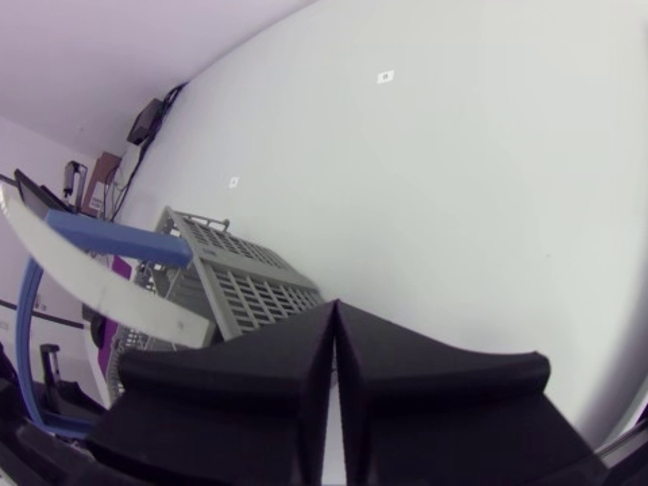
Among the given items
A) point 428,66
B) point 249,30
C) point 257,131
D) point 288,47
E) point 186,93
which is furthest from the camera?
point 186,93

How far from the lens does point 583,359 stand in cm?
11.9

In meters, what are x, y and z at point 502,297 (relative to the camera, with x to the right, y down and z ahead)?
(0.109, 0.035, 0.163)

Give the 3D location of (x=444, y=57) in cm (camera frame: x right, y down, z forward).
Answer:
(11.2, -17.3, 23.3)

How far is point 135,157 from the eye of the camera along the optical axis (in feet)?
3.189

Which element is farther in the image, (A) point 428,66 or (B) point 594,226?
(A) point 428,66

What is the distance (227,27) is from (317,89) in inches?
17.24

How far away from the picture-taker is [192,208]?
1.510 ft

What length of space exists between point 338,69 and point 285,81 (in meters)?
0.101

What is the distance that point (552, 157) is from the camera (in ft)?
0.517

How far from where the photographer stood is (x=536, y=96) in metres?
0.170

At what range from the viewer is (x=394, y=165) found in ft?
0.785

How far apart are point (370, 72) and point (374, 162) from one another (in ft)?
0.389

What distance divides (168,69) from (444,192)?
931mm

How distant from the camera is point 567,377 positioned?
12.2 centimetres

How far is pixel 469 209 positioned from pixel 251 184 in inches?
10.22

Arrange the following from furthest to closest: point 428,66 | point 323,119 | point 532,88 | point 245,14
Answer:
point 245,14, point 323,119, point 428,66, point 532,88

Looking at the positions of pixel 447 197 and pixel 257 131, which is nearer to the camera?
pixel 447 197

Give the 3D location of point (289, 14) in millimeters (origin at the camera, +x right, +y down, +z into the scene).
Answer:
(-76, -461, 493)

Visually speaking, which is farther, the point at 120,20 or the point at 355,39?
the point at 120,20

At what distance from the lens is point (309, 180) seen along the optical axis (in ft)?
0.982

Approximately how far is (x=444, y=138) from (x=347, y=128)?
0.104 metres

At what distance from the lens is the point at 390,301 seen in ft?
0.694
